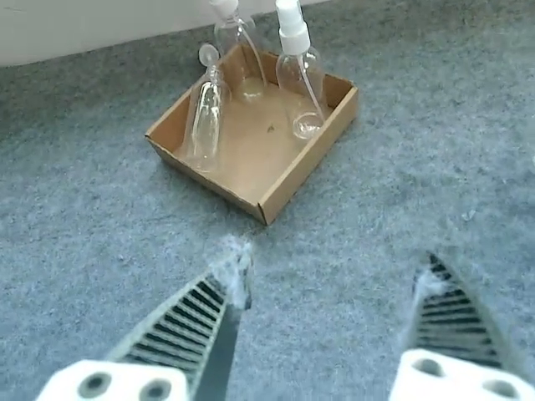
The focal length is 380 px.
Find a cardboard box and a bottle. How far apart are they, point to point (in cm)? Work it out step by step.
Cardboard box: at (266, 163), depth ≈ 37.5 cm
Bottle: at (299, 70), depth ≈ 31.1 cm
Difference in the image plane ≈ 7.5 cm
Depth difference = 37.5 − 31.1 = 6.4 cm
Distance = √(difference in the image plane² + depth difference²) = √(7.5² + 6.4²) = 9.9 cm
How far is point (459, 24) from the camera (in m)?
0.41
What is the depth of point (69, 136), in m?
0.46
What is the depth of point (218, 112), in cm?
39.2
